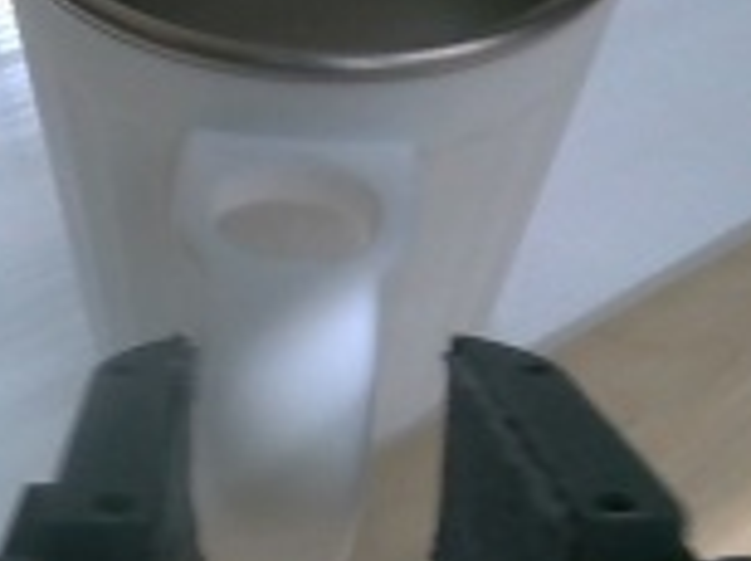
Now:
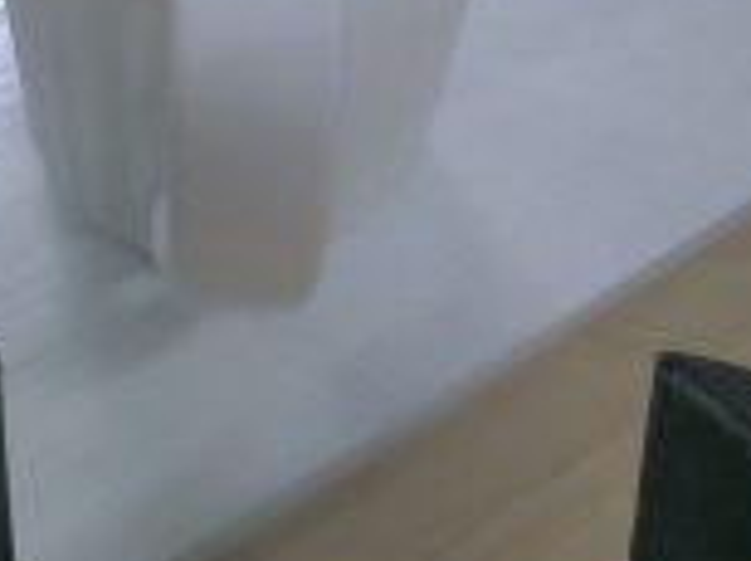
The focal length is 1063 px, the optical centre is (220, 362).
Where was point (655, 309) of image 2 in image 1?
[670, 312]
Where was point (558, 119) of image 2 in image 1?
[583, 134]
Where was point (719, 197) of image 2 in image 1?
[733, 209]
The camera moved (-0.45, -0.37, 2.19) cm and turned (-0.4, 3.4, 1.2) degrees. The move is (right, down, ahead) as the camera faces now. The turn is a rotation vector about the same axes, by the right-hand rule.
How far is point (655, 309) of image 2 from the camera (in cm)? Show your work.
In image 1: (670, 312)
Lens distortion: small
Corrected for the turn = (670, 312) rotated by (0.4, -3.4, -1.2) degrees = (596, 297)
Disparity in x = 596 - 655 = -59 px
Pixels from centre = 596 - 220 = 376 px
Depth = (focal length · move right - pixels from centre · move ahead) / disparity = (1063 · (-0.45) - 376 · 2.19) / (-59) = (-478.35 - 823.44) / (-59) = -1301.79 / (-59) = 22.1 cm
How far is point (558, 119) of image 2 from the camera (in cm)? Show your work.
In image 1: (583, 134)
Lens distortion: small
Corrected for the turn = (583, 134) rotated by (0.4, -3.4, -1.2) degrees = (510, 124)
Disparity in x = 510 - 558 = -48 px
Pixels from centre = 510 - 220 = 290 px
Depth = (focal length · move right - pixels from centre · move ahead) / disparity = (1063 · (-0.45) - 290 · 2.19) / (-48) = (-478.35 - 635.1) / (-48) = -1113.45 / (-48) = 23.2 cm
